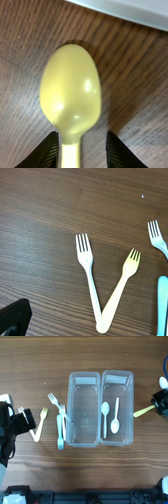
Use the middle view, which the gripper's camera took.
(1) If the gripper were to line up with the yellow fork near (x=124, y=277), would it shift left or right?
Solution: right
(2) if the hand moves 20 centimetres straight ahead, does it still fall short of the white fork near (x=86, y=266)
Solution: no
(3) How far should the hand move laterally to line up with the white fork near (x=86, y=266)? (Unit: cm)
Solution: left: 2.8 centimetres
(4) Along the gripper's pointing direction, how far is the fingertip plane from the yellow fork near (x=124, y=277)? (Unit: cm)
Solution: roughly 15.5 centimetres
